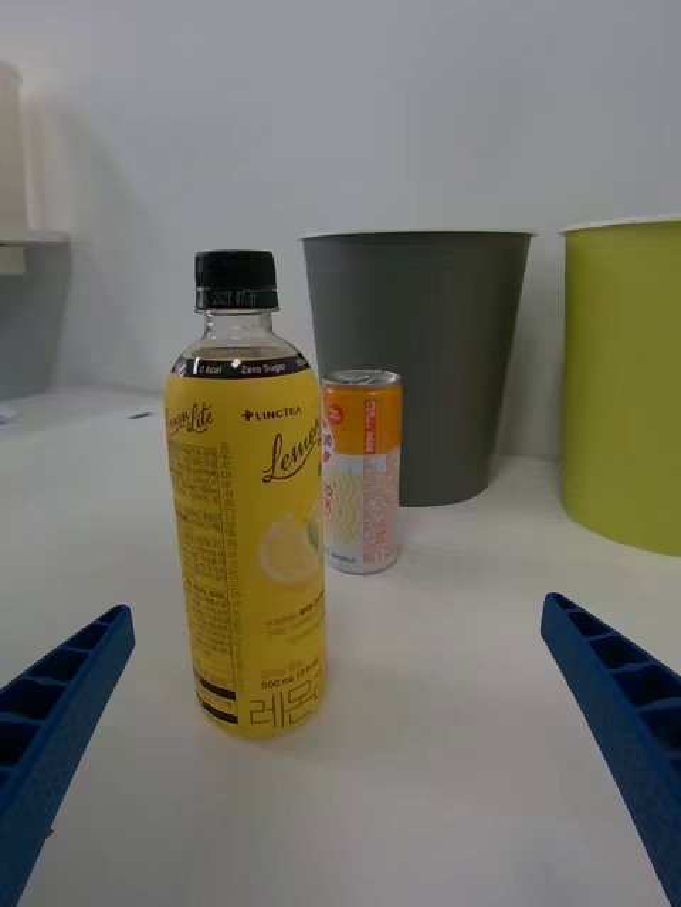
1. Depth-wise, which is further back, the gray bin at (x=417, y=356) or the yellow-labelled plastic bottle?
the gray bin
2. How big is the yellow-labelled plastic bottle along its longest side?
20.6 cm
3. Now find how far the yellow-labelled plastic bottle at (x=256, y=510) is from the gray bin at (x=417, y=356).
26.8 cm
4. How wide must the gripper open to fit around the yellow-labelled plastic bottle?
5.9 cm
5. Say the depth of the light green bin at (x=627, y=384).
38.9 cm
